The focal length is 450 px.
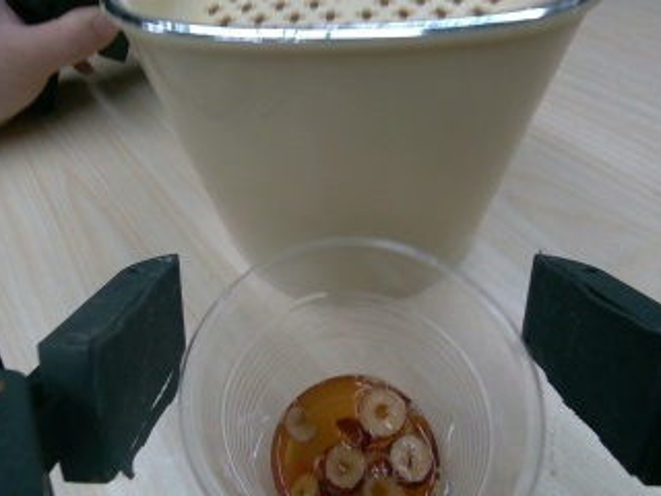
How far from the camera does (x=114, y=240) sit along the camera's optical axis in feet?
0.758

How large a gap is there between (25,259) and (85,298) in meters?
0.047

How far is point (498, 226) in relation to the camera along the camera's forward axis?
228 millimetres

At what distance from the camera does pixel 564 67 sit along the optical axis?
30.6 cm

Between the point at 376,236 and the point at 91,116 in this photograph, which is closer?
the point at 376,236

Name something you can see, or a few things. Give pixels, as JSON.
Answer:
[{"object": "clear plastic cup", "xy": [362, 412]}]

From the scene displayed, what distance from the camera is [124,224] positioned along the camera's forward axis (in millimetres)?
237

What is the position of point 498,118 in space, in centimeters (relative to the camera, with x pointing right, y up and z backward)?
(4.7, 3.6, -12.6)

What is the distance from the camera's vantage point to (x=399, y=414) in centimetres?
14.2

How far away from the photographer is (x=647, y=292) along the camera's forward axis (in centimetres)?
20.4

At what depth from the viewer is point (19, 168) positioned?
266 millimetres

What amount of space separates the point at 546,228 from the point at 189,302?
17.8 centimetres

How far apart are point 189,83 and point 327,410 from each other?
105 millimetres

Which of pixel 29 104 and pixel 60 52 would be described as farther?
pixel 29 104

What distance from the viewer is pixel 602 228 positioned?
226 millimetres

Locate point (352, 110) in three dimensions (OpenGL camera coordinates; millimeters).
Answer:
(5, 35, -116)

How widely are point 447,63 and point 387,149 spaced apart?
3.0 cm

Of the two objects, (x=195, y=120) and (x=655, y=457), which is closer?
(x=655, y=457)
